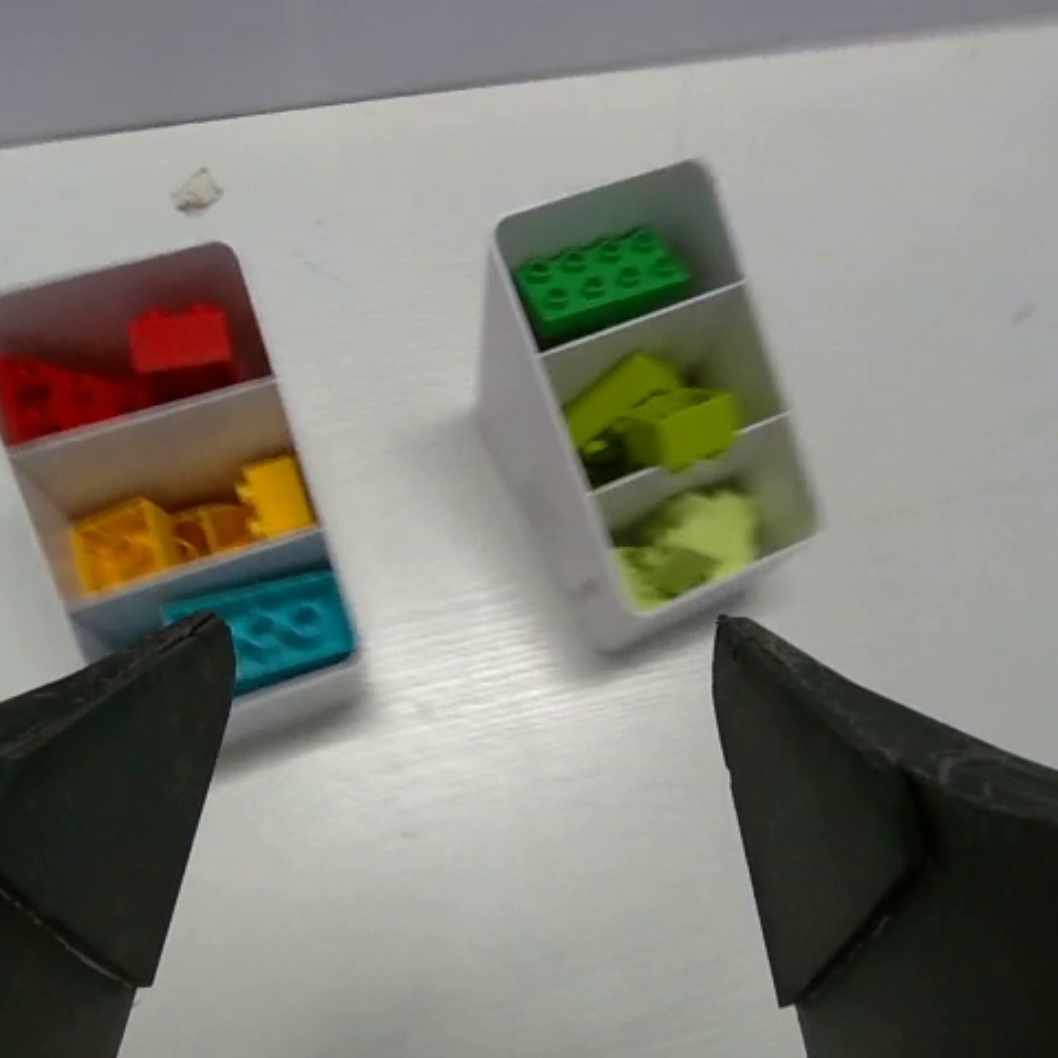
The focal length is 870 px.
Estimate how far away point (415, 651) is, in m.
0.392
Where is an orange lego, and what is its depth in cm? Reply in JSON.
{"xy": [274, 486], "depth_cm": 34.0}
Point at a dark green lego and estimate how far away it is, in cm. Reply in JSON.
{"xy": [600, 285], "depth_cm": 33.9}
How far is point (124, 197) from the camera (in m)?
0.462
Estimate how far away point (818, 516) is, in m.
0.353
